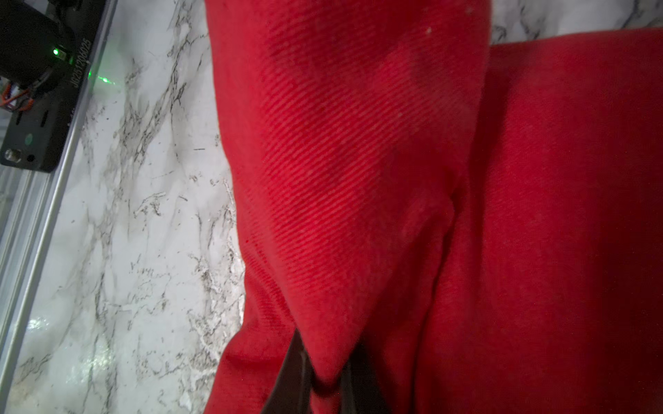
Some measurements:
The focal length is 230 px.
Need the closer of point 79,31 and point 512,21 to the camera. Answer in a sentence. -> That's point 512,21.
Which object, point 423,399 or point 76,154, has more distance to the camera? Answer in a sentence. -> I think point 76,154.
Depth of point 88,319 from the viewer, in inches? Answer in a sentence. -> Point 88,319 sits about 6 inches away.
